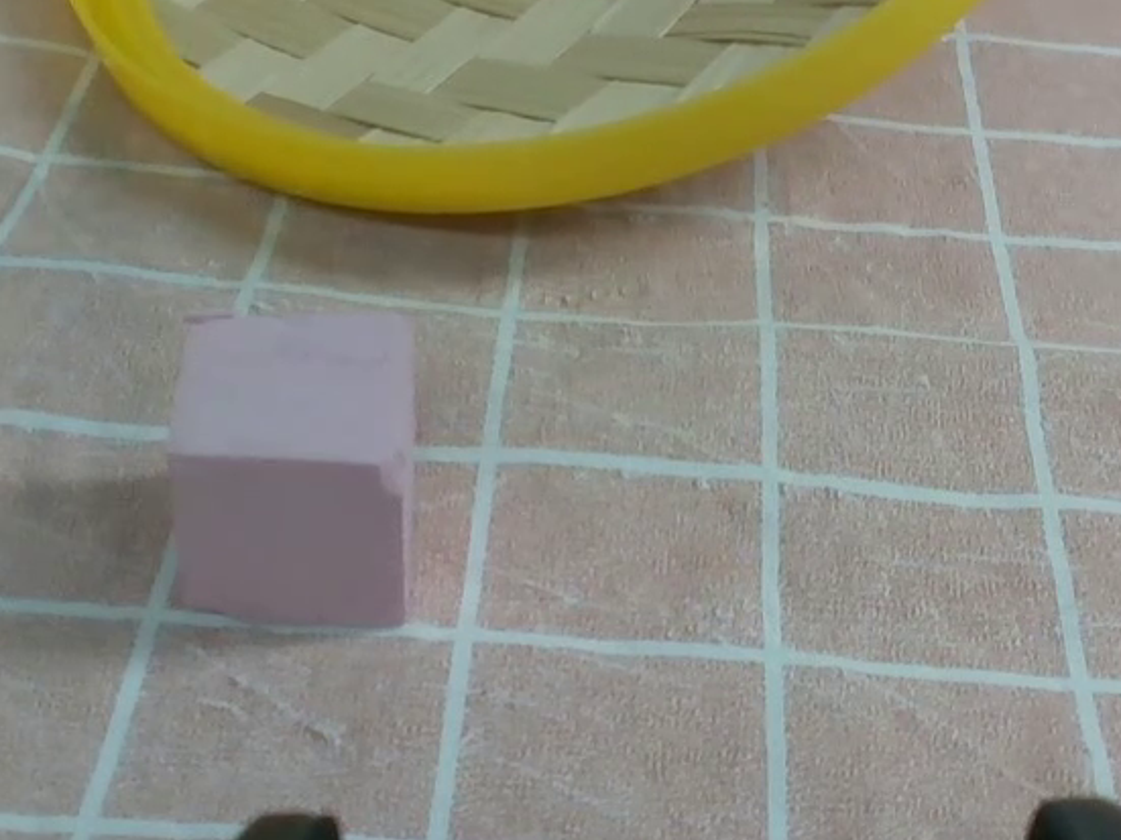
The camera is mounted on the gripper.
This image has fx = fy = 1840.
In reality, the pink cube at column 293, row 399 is 3.5 centimeters wide.
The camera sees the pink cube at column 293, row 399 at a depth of 27.2 centimeters.
